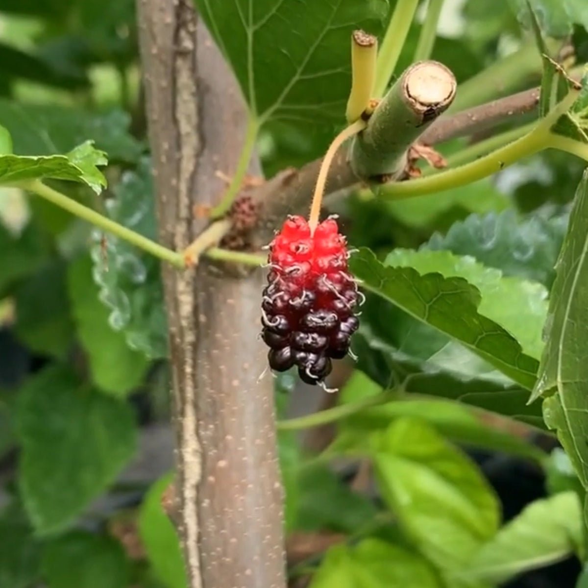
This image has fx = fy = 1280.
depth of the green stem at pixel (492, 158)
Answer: roughly 199 mm
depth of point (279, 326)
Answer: roughly 182 mm
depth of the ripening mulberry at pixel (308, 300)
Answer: roughly 183 mm
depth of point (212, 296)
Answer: roughly 248 mm
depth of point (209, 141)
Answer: roughly 256 mm
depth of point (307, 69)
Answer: roughly 231 mm
